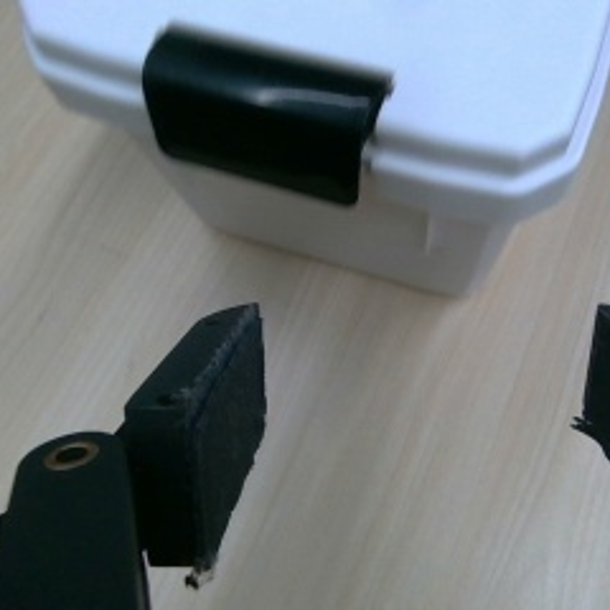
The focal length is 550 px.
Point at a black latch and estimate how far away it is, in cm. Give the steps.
Location: (265, 115)
Opposite edges: (142, 84), (364, 140)
Size in the image = √((364 − 142)² + (140 − 84)²) = 229 px
Actual size ≈ 6.5 cm
Depth = focal length × actual size / size in the image = 550 × 6.5 / 229 = 15.6 cm
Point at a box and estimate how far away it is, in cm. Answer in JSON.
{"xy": [362, 128], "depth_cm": 14.6}
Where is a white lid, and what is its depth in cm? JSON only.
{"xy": [496, 64], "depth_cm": 14.8}
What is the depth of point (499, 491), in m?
0.25
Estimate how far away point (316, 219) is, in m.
0.23
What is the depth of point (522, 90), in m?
0.15
